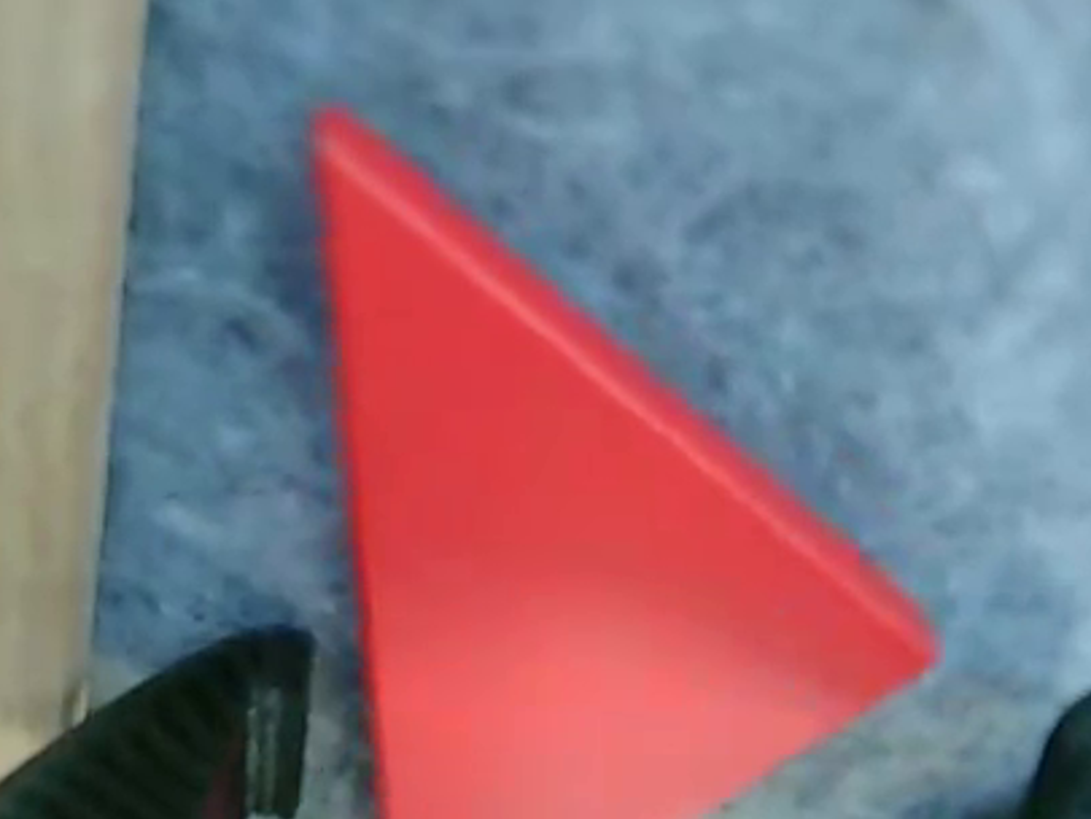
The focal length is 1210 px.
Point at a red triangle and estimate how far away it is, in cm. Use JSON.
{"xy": [615, 626], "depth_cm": 10.1}
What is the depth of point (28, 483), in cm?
9.5
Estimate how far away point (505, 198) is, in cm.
9.0
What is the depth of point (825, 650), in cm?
10.1
